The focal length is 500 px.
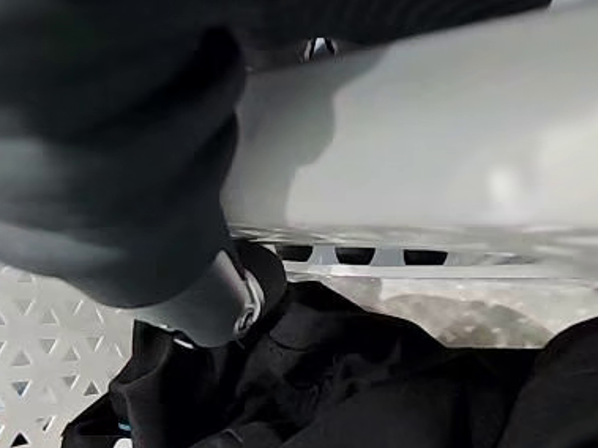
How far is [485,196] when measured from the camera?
60mm

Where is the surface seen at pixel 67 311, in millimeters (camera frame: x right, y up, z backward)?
(-83, -32, -179)

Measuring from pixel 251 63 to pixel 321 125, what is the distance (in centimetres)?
1.1

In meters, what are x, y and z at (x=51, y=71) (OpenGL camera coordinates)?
(-0.023, 0.014, -0.050)

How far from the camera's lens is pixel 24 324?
0.568 feet

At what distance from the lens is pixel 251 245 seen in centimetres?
10.1

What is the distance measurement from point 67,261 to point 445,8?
7.1 cm

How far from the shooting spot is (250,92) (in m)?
0.068

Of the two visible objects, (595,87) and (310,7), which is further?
(310,7)

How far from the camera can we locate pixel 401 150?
6.3 centimetres

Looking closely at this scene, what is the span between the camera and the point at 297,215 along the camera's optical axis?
7.1 centimetres

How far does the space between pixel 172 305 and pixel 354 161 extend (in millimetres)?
40

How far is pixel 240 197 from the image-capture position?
0.073m

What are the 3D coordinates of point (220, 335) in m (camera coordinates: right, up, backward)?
(-0.017, -0.024, -0.104)

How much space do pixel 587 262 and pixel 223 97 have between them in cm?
8.1

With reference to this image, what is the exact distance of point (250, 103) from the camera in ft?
0.226

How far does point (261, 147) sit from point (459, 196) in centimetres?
2.7

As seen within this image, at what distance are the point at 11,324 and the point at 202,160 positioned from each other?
14.3 centimetres

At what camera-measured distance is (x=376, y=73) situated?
0.212ft
